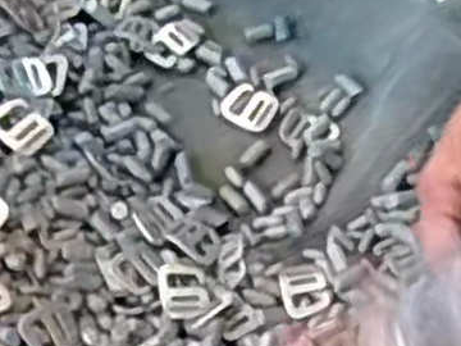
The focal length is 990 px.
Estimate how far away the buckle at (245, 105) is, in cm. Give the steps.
Edge pixels: (225, 95), (273, 119)
Real span ≈ 3.3 cm
Apparent span = sqrt((273 - 225)^2 + (119 - 95)^2) = 54 px
Distance = focal length * real span / apparent span = 990 * 3.3 / 54 = 60.5 cm
